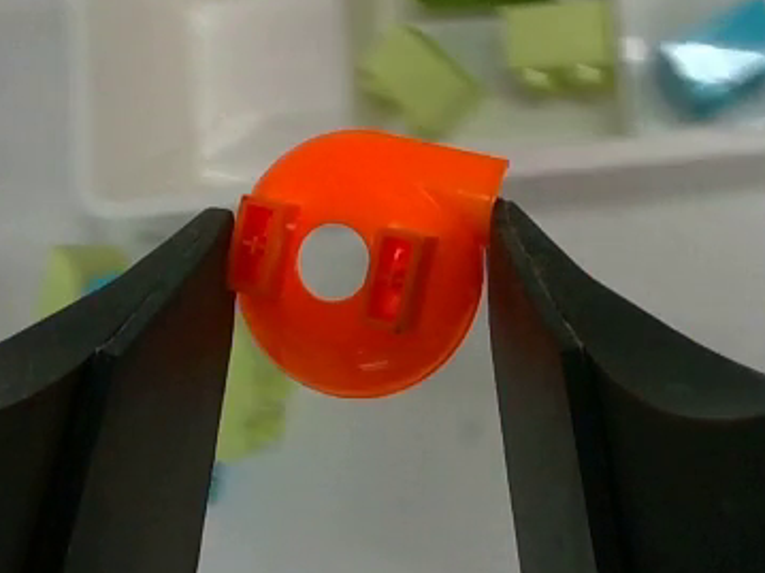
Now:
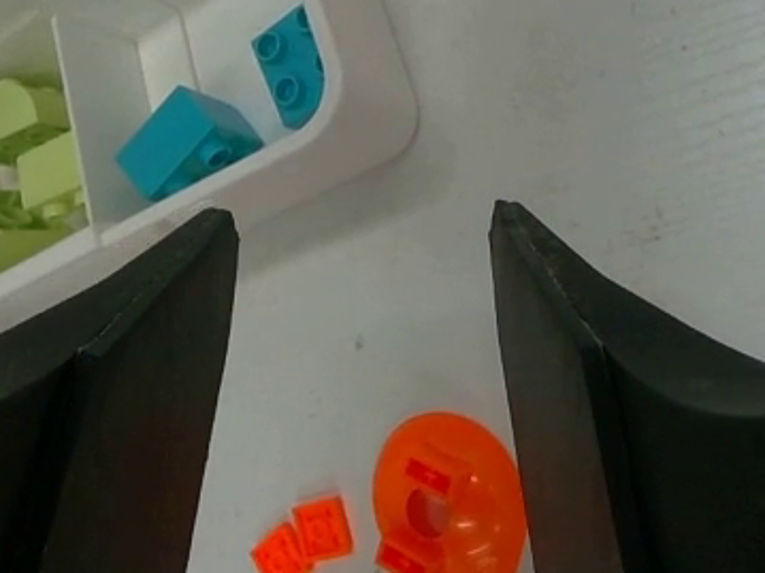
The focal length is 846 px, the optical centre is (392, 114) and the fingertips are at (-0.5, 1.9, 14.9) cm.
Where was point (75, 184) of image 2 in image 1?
[586, 60]
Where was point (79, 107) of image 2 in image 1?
out of view
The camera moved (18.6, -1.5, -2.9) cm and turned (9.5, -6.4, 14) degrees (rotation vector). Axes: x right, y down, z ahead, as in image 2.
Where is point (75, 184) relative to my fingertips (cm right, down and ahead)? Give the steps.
Same point in image 1: (586, 60)
Lens distortion: small
Without the rotation = (586, 60) rotated by (-9.5, 6.4, -14) degrees = (685, 141)
Shift in x = 685 - 75 = 610 px
Pixels from centre = 685 - 392 = 293 px
Depth = (focal length * move right - pixels from centre * move ahead) / shift = (846 * 18.6 - 293 * (-2.9)) / 610 = (15735.6 - (-849.7)) / 610 = 16585.3 / 610 = 27.2 cm
Right of the camera = (x - centre x) * depth / focal length = (75 - 392) * 27.2 / 846 = -10.2 cm
Down from the camera = (y - centre y) * depth / focal length = (184 - 114) * 27.2 / 846 = 2.3 cm
Offset = (right, down, depth) - fingertips = (-10.2, 2.3, 27.2) - (-0.5, 1.9, 14.9) = (-9.7, 0.4, 12.3) cm
Would closing now pinch that exact spot? no
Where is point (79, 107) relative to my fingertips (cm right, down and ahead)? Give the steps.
Same point in image 1: out of view, so can't triangulate
Depth by eye: about 27.0 cm
Right of the camera = (x - centre x) * depth / focal length = (79 - 392) * 27.0 / 846 = -10.0 cm
Down from the camera = (y - centre y) * depth / focal length = (107 - 114) * 27.0 / 846 = -0.2 cm
Offset = (right, down, depth) - fingertips = (-10.0, -0.2, 27.0) - (-0.5, 1.9, 14.9) = (-9.5, -2.1, 12.1) cm
Would closing now pinch that exact spot? no
